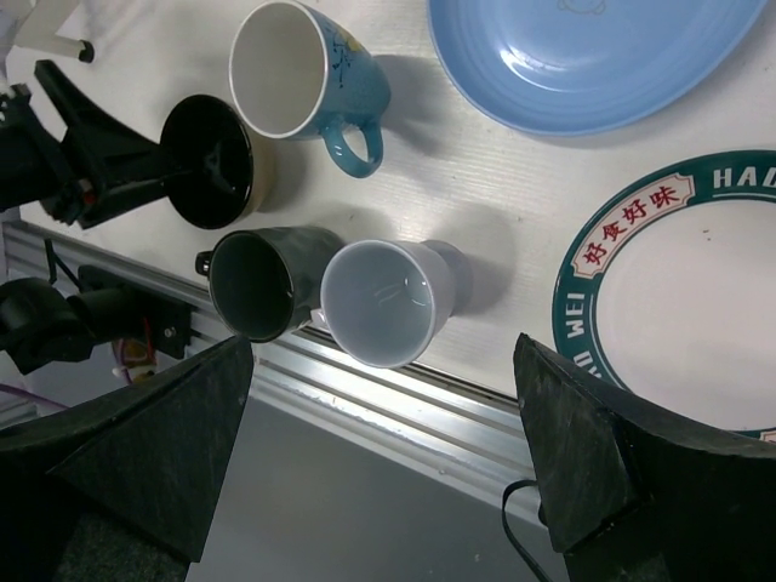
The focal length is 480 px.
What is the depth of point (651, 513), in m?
0.068
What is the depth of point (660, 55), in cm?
28.2
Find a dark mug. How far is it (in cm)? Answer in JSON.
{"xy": [264, 272], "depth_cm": 42.4}
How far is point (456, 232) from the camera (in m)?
0.373
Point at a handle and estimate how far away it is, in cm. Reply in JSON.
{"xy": [359, 169], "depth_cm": 31.4}
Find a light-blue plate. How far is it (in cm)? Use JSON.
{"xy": [555, 67], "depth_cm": 31.2}
